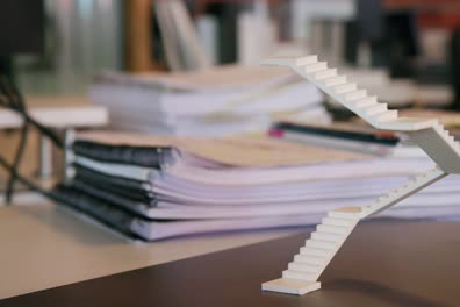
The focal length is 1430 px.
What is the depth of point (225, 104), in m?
1.525
